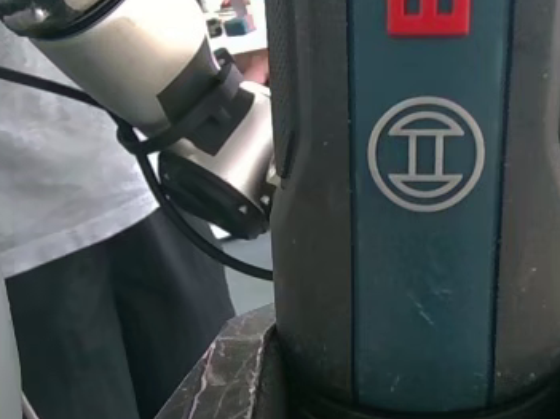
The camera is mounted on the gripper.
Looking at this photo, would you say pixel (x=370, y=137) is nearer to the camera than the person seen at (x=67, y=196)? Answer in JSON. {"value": true}
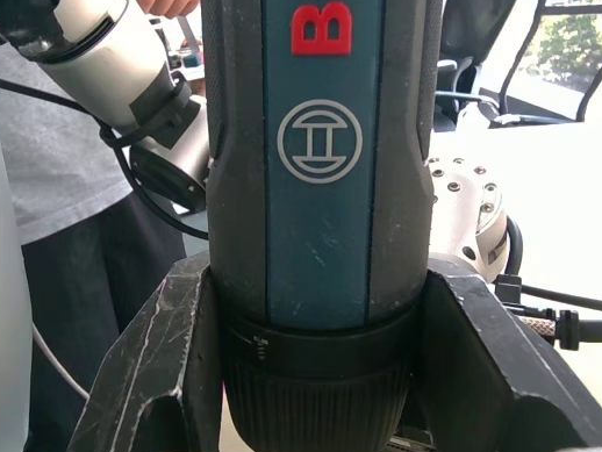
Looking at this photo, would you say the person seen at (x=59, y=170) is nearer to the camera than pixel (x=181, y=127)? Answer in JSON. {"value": false}
